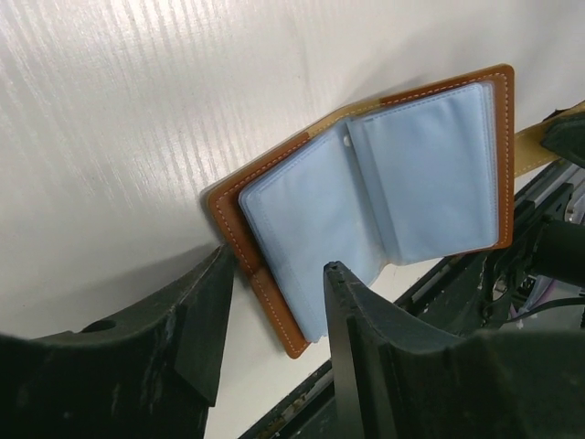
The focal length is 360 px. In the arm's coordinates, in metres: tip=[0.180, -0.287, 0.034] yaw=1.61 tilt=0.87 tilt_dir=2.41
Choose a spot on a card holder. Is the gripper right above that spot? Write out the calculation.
Card holder: at (303, 208)
Spot straight below the gripper: (267, 262)
Gap right in the image ≈ 0.020 m
Gap up in the image ≈ 0.021 m
Image right, in the arm's axes = (cos(yaw), sin(yaw)) = (cos(1.61), sin(1.61)) = (-0.039, 0.999)
Image up, in the arm's axes = (-sin(yaw), cos(yaw)) = (-0.999, -0.039)
Move = gap right * image right + gap up * image up = 0.020 * (-0.039, 0.999) + 0.021 * (-0.999, -0.039) = (-0.022, 0.019) m
Target = tip + move = (0.180, -0.287) + (-0.022, 0.019) = (0.158, -0.268) m
Distance to move = sqrt((-0.022)^2 + 0.019^2) = 0.029 m
Lined up (within 0.02 m)? 0.029 >= 0.02, so no
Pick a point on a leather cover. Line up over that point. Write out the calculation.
Leather cover: at (224, 206)
Spot straight below the gripper: (267, 262)
Gap right in the image ≈ -0.017 m
Gap up in the image ≈ 0.028 m
Image right, in the arm's axes = (cos(yaw), sin(yaw)) = (cos(1.61), sin(1.61)) = (-0.039, 0.999)
Image up, in the arm's axes = (-sin(yaw), cos(yaw)) = (-0.999, -0.039)
Move = gap right * image right + gap up * image up = -0.017 * (-0.039, 0.999) + 0.028 * (-0.999, -0.039) = (-0.027, -0.018) m
Target = tip + move = (0.180, -0.287) + (-0.027, -0.018) = (0.153, -0.305) m
Distance to move = sqrt((-0.027)^2 + (-0.018)^2) = 0.032 m
Already lined up (within 0.02 m)? 0.032 >= 0.02, so no
